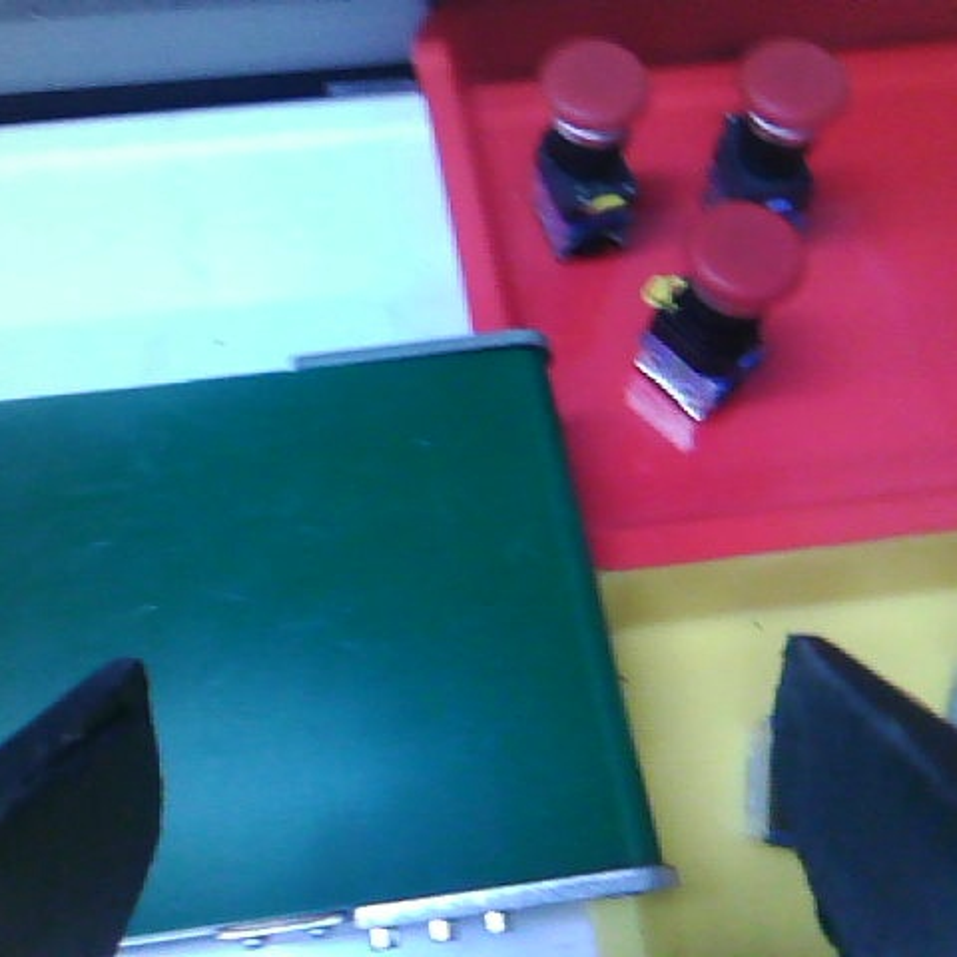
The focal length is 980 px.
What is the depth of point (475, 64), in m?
0.427
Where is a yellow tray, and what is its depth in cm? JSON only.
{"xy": [922, 603], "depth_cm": 34.3}
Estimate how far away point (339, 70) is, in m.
0.435
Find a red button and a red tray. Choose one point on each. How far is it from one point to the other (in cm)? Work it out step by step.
Red button: at (748, 254), depth ≈ 31.1 cm
Red tray: at (926, 389), depth ≈ 37.9 cm
Gap in the image plane ≈ 9.6 cm
Depth gap = 37.9 - 31.1 = 6.8 cm
Distance = √(gap in the image plane² + depth gap²) = √(9.6² + 6.8²) = 11.8 cm
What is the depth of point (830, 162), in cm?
42.7
